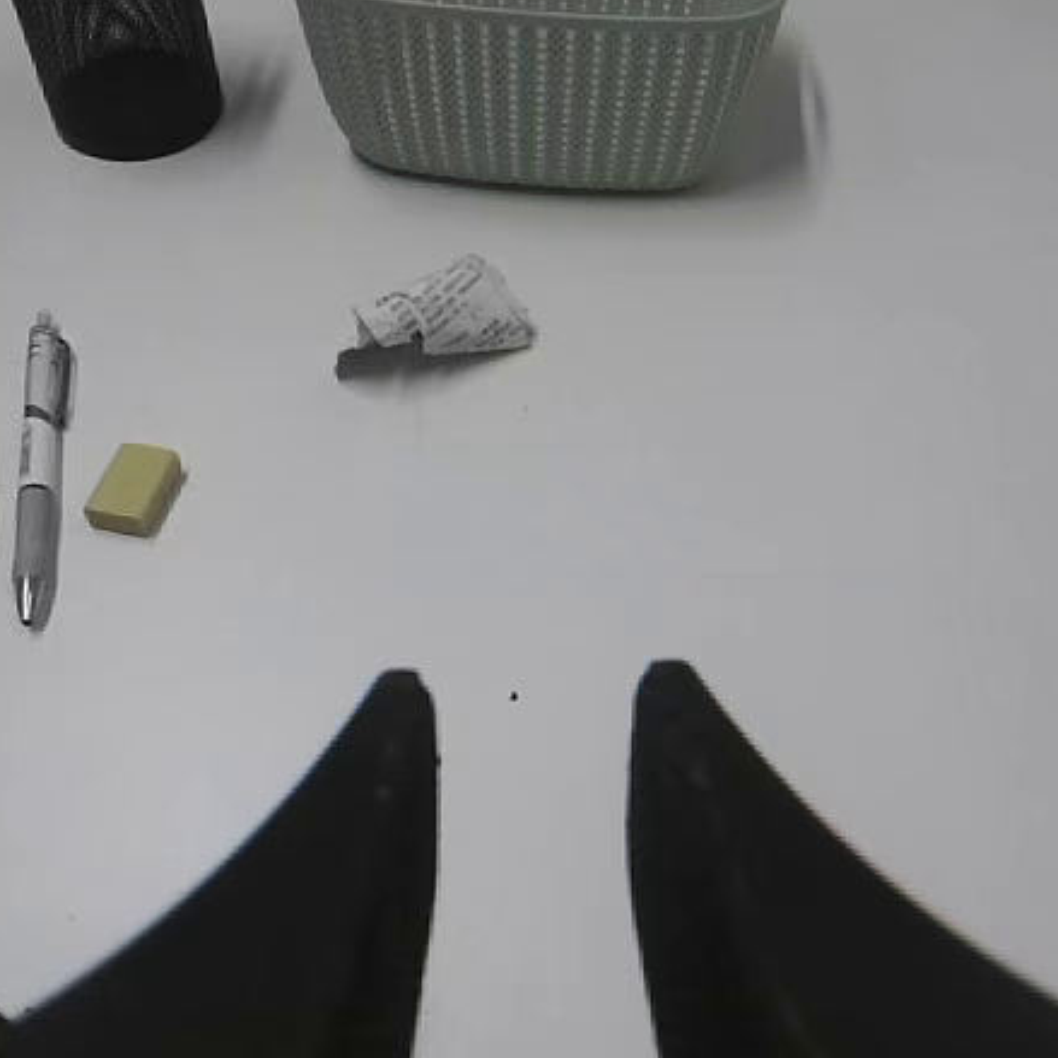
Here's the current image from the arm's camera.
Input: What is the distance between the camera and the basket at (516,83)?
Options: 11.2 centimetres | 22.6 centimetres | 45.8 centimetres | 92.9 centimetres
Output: 45.8 centimetres
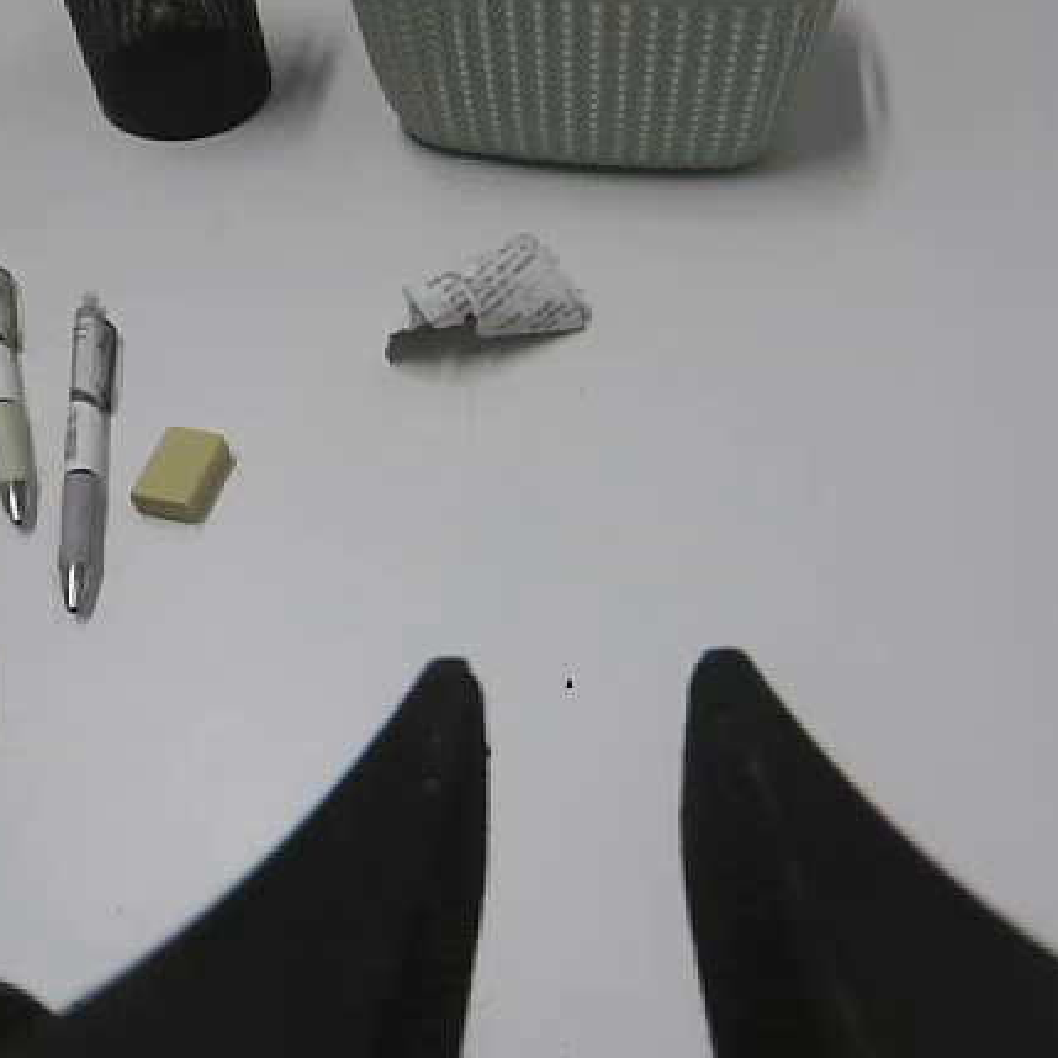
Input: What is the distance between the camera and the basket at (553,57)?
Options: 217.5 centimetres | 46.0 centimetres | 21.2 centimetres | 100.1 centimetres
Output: 46.0 centimetres
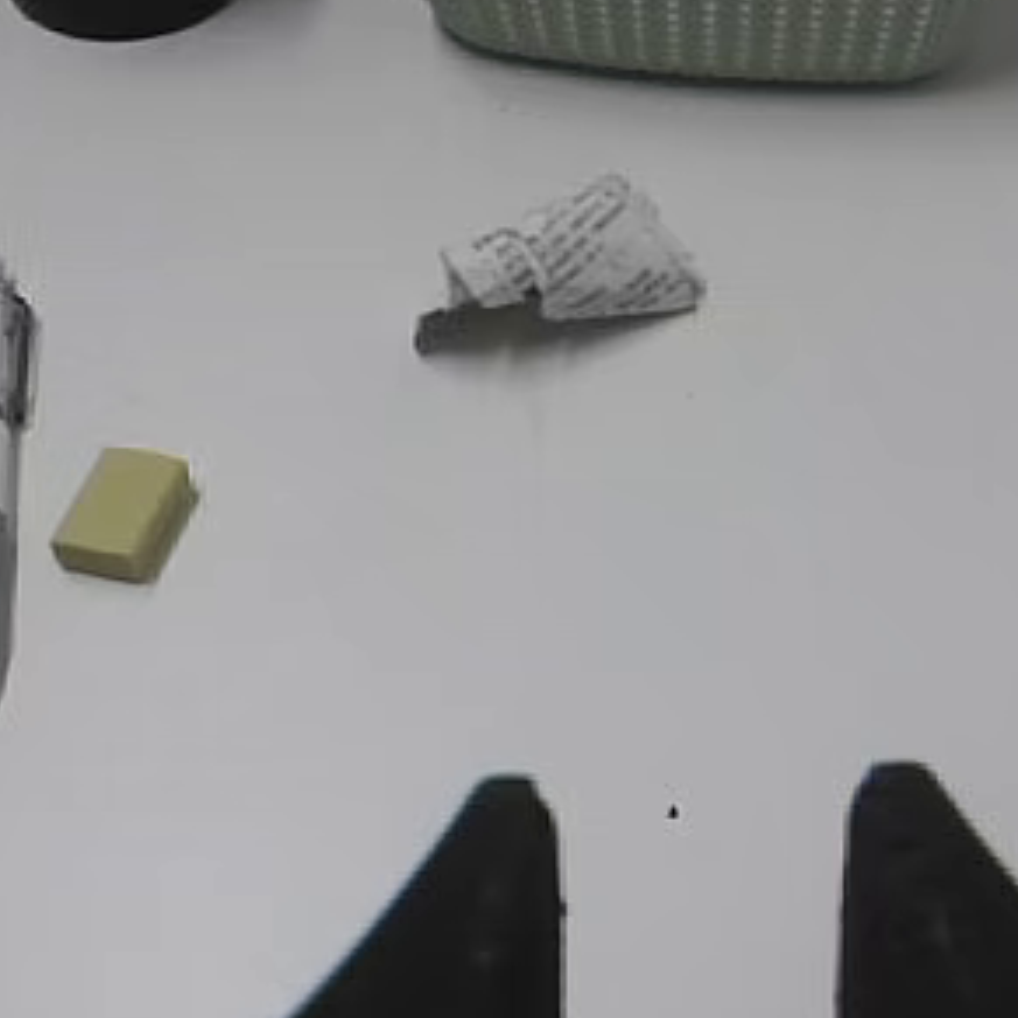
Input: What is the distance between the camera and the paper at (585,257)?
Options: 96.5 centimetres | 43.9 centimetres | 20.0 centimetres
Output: 43.9 centimetres
